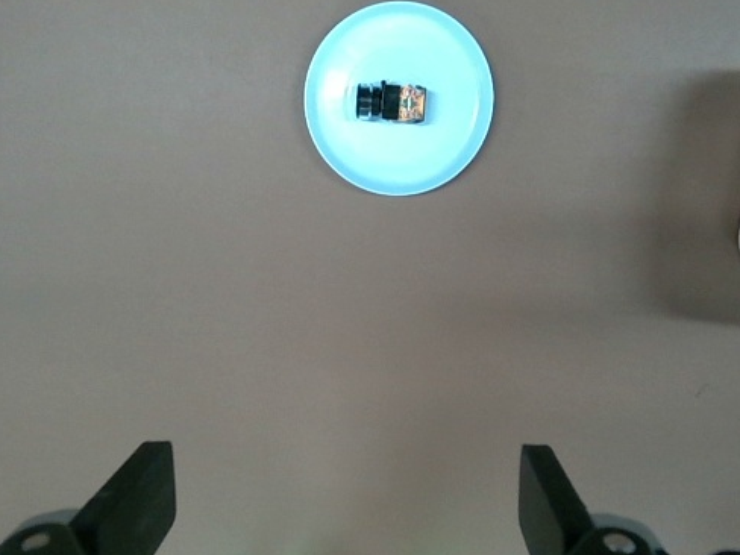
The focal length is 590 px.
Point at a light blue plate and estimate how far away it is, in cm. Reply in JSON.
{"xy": [401, 43], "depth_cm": 57.4}
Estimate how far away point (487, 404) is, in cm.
65.2
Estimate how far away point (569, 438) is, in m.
0.66
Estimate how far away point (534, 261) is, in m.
0.62
